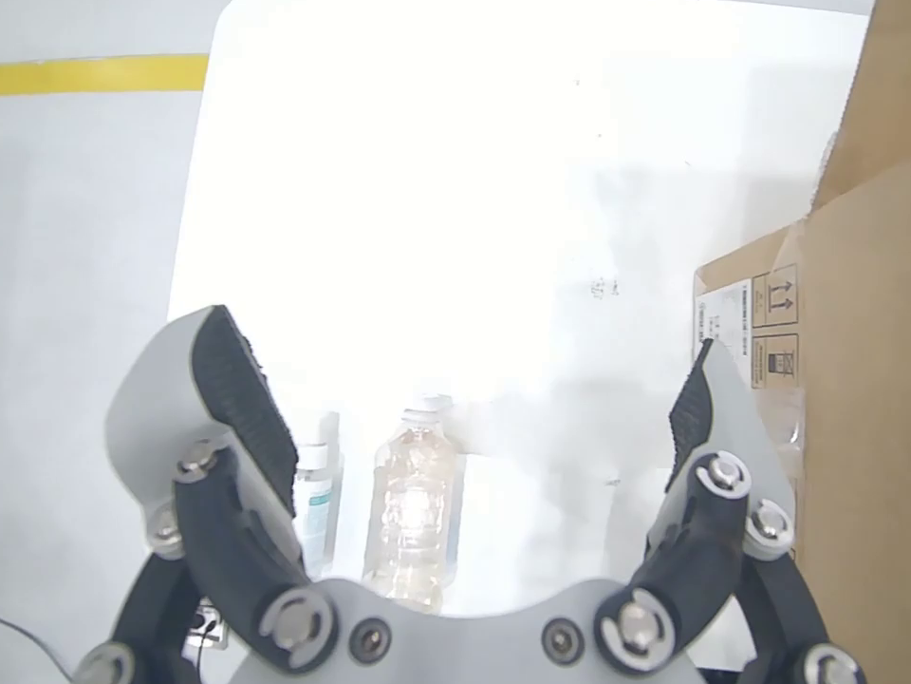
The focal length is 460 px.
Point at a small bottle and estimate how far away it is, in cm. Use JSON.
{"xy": [415, 467], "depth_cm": 37.5}
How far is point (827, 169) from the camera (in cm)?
22.4
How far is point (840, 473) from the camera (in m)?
0.196
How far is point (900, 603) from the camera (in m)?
0.154
